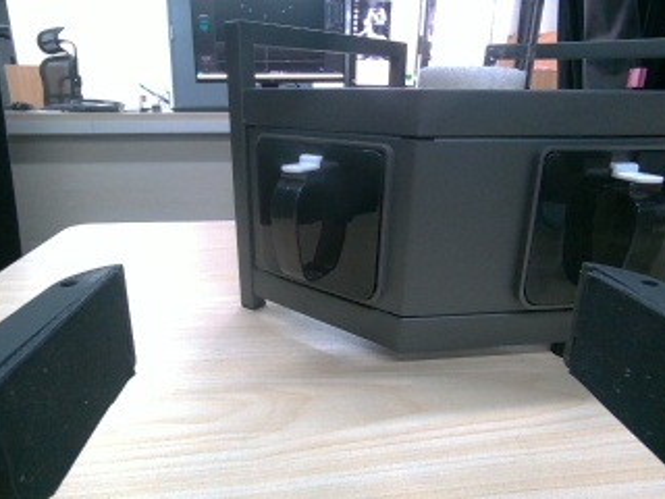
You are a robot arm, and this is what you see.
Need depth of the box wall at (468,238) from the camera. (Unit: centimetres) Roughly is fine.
About 18 centimetres from the camera.
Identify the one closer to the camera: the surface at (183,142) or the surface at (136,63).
The surface at (183,142), I think.
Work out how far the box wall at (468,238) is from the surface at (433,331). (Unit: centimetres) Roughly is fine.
Close to 4 centimetres.
